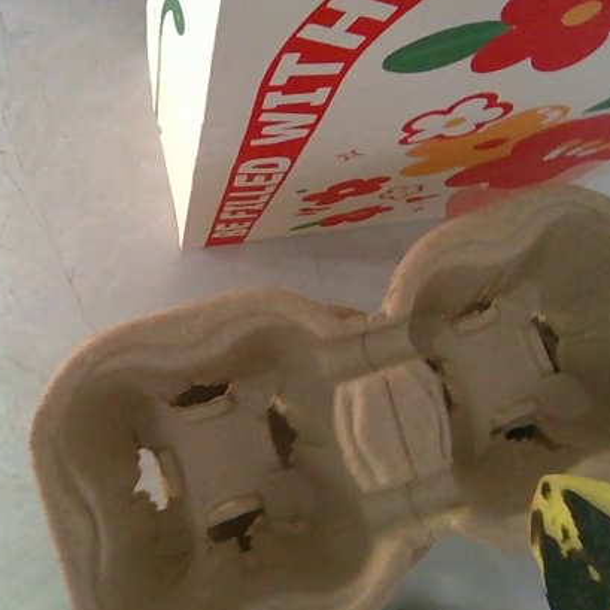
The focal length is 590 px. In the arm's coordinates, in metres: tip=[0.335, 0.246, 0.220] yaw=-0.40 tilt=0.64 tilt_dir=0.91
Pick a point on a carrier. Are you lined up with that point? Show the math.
Carrier: at (358, 422)
Going straight down, the gripper lands at: (175, 440)
Error right in the image ≈ 0.051 m
Error up in the image ≈ 0.008 m
Image right, in the arm's axes = (cos(yaw), sin(yaw)) = (cos(-0.40), sin(-0.40)) = (0.921, -0.389)
Image up, in the arm's axes = (-sin(yaw), cos(yaw)) = (0.389, 0.921)
Move = error right * image right + error up * image up = 0.051 * (0.921, -0.389) + 0.008 * (0.389, 0.921) = (0.050, -0.012) m
Goal = tip + move = (0.335, 0.246) + (0.050, -0.012) = (0.385, 0.234) m
Distance to move = sqrt(0.050^2 + (-0.012)^2) = 0.051 m
Lined up (within 0.02 m)? 0.051 >= 0.02, so no
